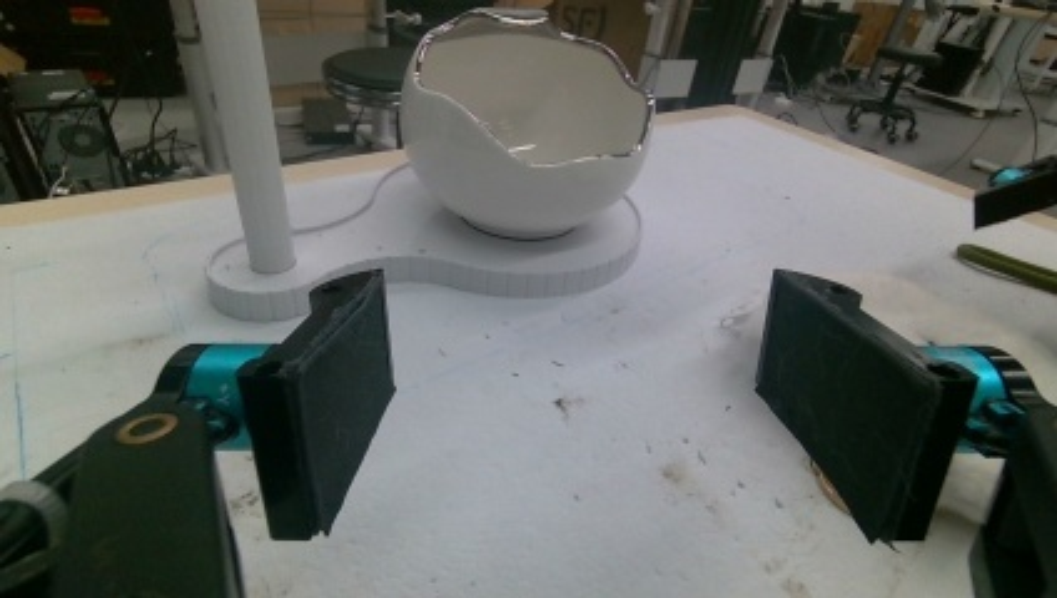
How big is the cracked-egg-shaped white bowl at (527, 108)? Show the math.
True size ≈ 12.6 cm
Opposite edges: (411, 64), (628, 186)
Apparent size = √((628 - 411)² + (186 - 64)²) = 249 px
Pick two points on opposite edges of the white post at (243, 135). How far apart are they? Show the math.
True size ≈ 1.9 cm
Opposite edges: (226, 139), (272, 129)
Apparent size = √((272 - 226)² + (139 - 129)²) = 47 px
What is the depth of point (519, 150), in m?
0.349
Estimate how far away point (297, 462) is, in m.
0.073
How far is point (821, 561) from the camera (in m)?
0.180
